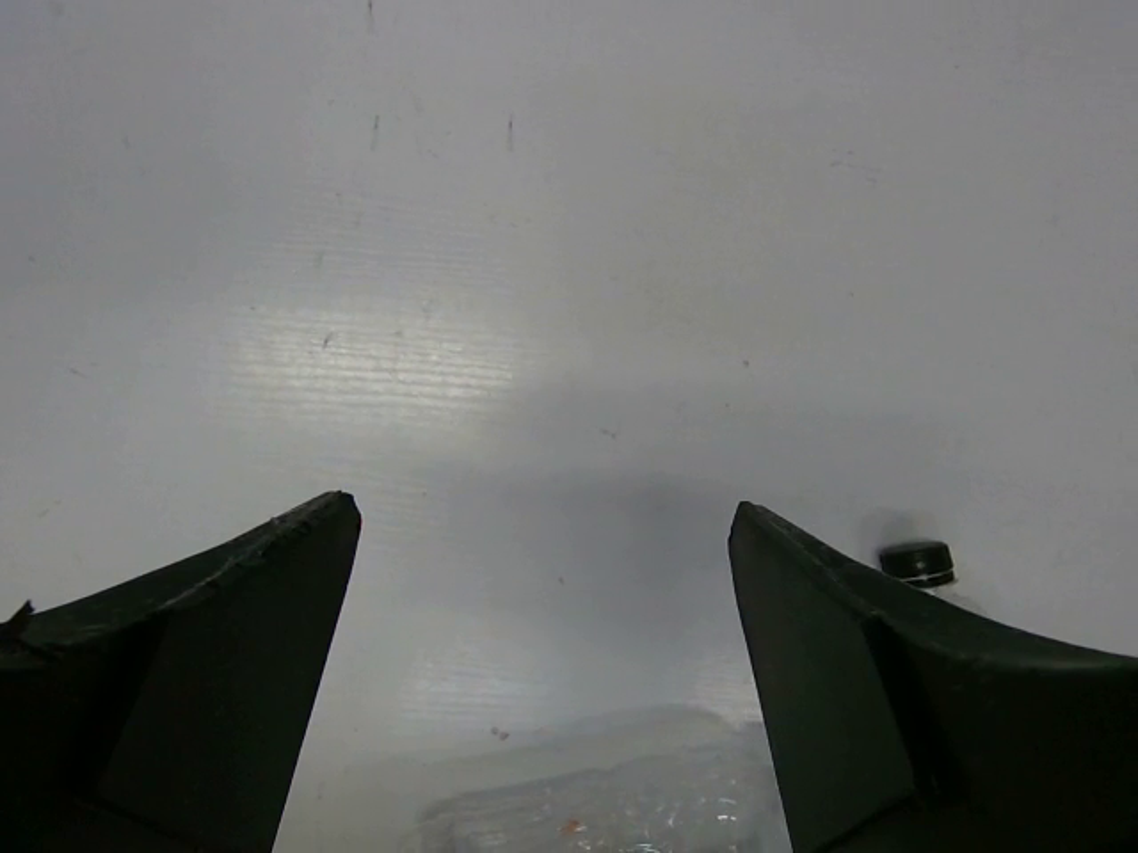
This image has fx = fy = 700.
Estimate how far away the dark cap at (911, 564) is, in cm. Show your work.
Physical size ≈ 3.2 cm
Opposite edges: (881, 564), (953, 564)
Apparent size = 953 − 881 = 72 px
Depth = focal length × physical size / apparent size = 700 × 3.2 / 72 = 31.1 cm
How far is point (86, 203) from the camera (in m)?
0.319
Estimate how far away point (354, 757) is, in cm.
34.1
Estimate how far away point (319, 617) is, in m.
0.131
